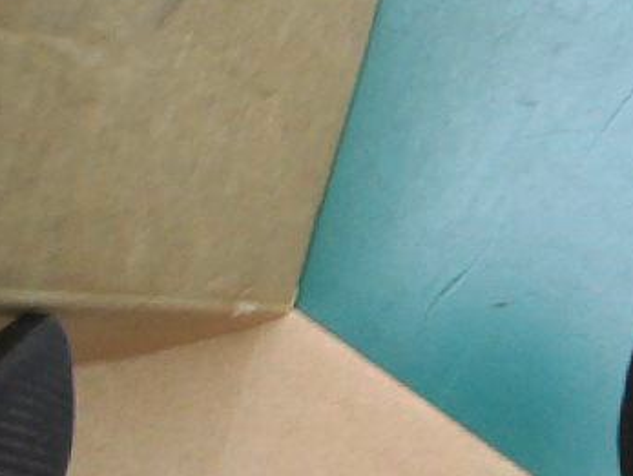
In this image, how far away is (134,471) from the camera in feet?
0.826

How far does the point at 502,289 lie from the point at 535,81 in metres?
0.057

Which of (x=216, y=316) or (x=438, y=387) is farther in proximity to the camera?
(x=438, y=387)

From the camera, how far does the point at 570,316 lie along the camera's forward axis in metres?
0.236

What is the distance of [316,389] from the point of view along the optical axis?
245 mm

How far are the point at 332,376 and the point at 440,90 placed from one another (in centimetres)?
8.3

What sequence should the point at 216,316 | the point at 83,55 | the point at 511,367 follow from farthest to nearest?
the point at 511,367 > the point at 216,316 > the point at 83,55

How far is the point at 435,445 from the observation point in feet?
0.783

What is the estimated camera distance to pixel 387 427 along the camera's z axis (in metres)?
0.241

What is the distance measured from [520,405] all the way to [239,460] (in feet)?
0.246

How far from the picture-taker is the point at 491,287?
24.0 cm

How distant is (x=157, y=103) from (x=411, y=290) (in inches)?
4.70

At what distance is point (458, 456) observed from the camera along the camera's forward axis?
23.7cm

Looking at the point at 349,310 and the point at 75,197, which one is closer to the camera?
the point at 75,197

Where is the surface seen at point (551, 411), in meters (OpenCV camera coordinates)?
(0.060, 0.044, 0.234)

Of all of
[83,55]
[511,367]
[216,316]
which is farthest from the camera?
[511,367]

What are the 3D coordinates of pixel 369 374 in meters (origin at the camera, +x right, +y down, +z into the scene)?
(0.014, 0.036, 0.243)

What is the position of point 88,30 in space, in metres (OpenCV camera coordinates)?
(-0.030, -0.027, 0.118)

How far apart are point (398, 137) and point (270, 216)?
55 millimetres

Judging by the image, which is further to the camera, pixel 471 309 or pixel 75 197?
pixel 471 309

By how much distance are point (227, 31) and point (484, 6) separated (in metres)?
0.113

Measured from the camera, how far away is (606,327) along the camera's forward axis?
0.767 feet

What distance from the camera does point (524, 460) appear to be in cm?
23.5
